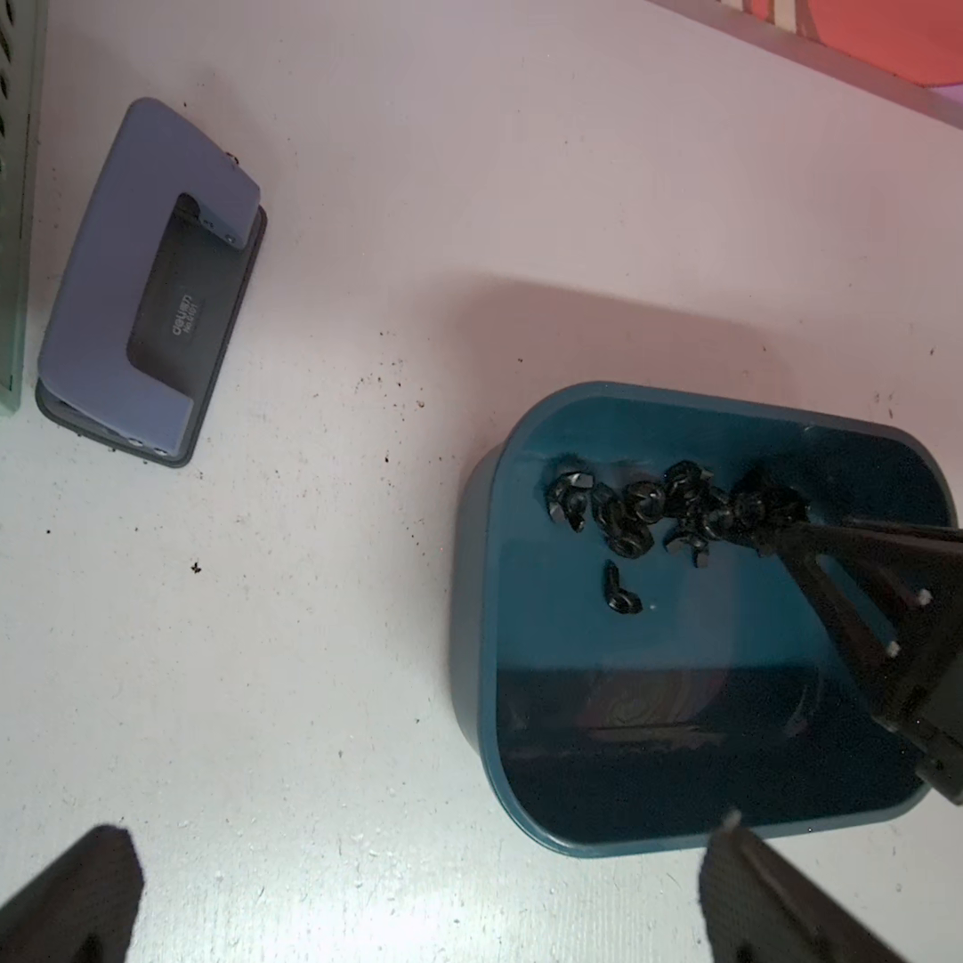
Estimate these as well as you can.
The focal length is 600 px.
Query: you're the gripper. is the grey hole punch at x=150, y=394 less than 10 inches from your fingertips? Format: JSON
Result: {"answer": true}
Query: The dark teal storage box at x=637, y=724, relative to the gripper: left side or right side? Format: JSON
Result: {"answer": "right"}
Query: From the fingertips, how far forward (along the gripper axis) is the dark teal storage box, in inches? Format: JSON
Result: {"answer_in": 6}
